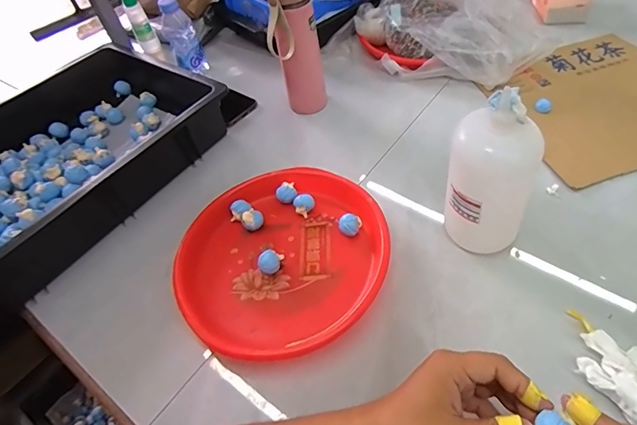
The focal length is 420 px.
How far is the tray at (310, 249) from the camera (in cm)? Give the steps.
Opposite edges: (173, 263), (389, 263)
Real size ≈ 27.0 cm
Size in the image = 389 - 173 = 216 px
Depth = focal length * real size / size in the image = 420 * 27.0 / 216 = 52.5 cm
